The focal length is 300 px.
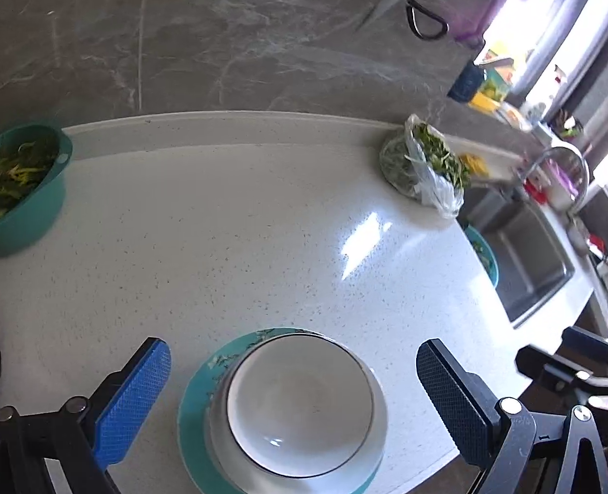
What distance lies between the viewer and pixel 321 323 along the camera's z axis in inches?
14.60

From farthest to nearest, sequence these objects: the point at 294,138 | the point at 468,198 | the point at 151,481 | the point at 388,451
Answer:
1. the point at 468,198
2. the point at 294,138
3. the point at 388,451
4. the point at 151,481

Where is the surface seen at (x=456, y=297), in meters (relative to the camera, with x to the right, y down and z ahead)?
(0.269, 0.085, 0.470)

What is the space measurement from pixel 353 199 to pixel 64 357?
20.01 inches

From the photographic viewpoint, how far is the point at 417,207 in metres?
0.58

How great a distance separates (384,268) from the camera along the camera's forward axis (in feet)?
1.48

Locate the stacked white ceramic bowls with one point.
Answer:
[299,418]

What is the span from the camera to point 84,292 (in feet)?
0.96

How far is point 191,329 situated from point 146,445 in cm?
14.9

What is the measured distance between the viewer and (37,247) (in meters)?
0.29

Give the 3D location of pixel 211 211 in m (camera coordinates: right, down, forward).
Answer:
(-0.134, -0.053, 0.420)

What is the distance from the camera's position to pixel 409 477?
0.926ft

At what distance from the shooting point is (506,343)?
18.05 inches

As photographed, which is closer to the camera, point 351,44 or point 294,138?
point 351,44

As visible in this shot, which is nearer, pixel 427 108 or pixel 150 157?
pixel 150 157

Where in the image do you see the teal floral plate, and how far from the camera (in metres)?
(196, 435), 0.253 metres

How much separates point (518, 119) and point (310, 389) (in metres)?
1.02

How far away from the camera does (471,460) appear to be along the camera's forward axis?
65 mm

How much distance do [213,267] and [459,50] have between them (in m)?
0.64
